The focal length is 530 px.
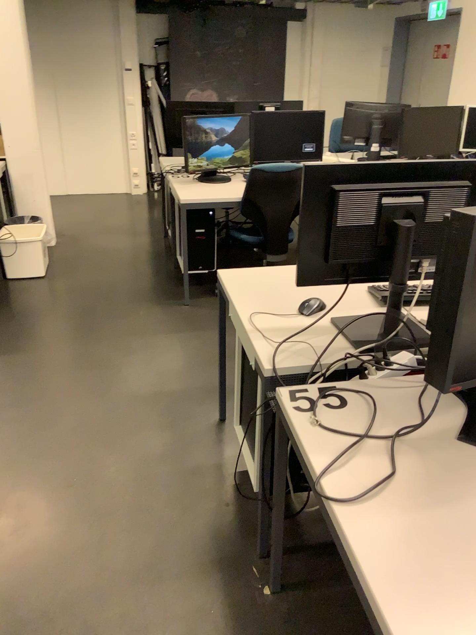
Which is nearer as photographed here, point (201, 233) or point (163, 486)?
point (163, 486)

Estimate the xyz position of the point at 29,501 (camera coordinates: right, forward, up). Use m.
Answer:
(-0.77, 1.96, -0.71)

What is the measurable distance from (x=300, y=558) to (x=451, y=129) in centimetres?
348

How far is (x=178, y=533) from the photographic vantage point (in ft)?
6.00

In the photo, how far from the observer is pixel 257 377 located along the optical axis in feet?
4.93

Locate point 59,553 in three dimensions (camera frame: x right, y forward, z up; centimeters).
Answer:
(-59, 175, -80)

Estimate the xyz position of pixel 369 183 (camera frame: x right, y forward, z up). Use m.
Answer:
(0.36, 1.45, 0.35)

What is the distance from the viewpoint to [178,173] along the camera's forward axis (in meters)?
3.92

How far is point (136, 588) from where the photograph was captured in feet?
5.36

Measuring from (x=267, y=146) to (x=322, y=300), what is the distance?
2.38 m

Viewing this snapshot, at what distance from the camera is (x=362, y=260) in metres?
1.52

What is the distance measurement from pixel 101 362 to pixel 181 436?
79 cm

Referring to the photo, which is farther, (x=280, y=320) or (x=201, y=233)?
(x=201, y=233)

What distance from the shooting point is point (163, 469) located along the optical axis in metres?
2.12

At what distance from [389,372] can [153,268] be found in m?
3.05

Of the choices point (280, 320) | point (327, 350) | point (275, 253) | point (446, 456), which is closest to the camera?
point (446, 456)

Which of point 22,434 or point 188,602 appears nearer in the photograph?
point 188,602

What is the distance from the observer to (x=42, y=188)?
457cm

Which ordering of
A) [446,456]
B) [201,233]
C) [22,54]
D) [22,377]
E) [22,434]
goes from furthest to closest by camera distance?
[22,54]
[201,233]
[22,377]
[22,434]
[446,456]

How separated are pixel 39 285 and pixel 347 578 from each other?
3.03 m

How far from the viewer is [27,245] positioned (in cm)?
393

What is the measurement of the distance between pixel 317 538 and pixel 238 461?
48 cm

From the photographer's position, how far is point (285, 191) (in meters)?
3.20
